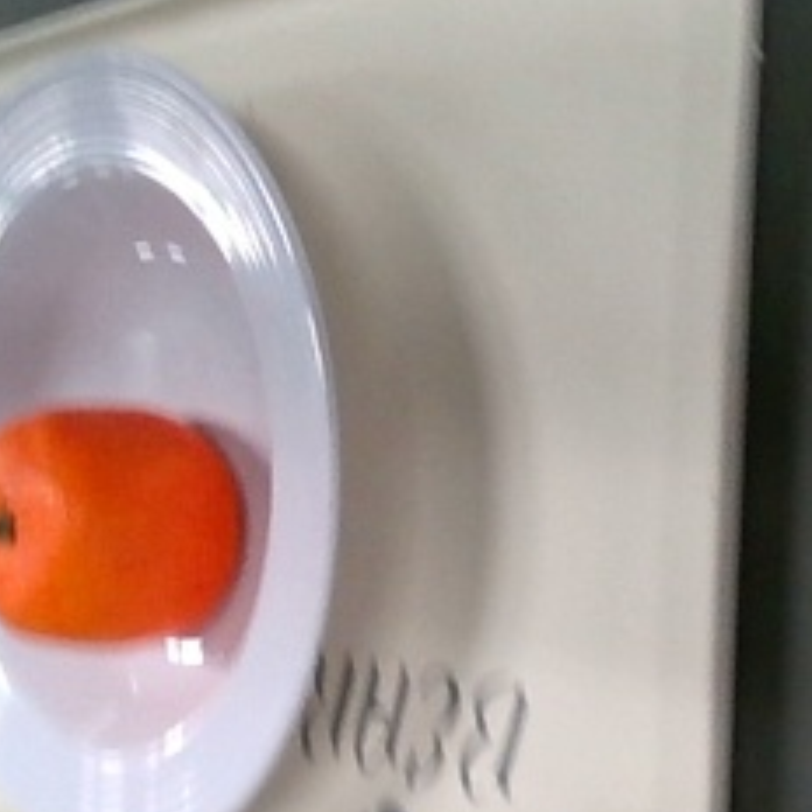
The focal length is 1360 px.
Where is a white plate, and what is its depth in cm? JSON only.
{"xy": [106, 92], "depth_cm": 37.0}
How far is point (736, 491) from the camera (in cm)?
28.1
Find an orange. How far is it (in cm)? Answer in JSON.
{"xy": [106, 523], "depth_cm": 34.4}
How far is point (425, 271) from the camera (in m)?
0.335
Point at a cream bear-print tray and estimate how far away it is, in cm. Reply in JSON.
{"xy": [561, 271], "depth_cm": 30.7}
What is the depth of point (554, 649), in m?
0.314
